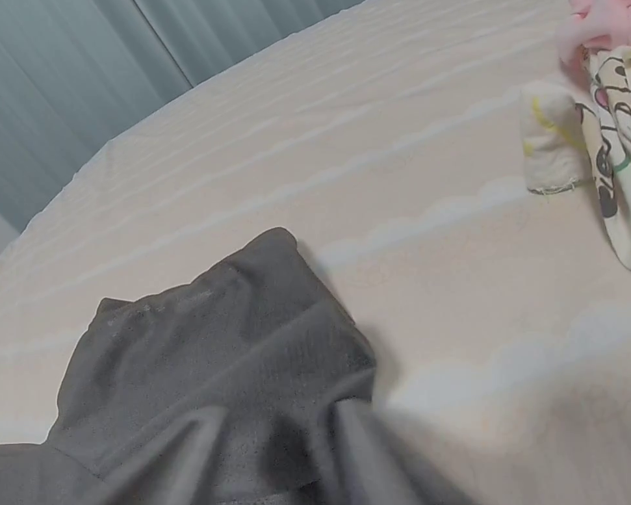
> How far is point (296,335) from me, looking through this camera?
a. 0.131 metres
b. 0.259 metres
a
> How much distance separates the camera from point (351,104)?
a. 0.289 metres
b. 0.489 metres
a
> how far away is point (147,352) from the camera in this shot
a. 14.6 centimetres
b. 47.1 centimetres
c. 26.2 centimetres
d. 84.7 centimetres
a
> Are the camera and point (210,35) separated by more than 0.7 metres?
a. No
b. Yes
b
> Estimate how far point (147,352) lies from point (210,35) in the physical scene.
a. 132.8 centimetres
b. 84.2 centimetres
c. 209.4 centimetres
a
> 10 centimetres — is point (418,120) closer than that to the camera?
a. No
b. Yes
a
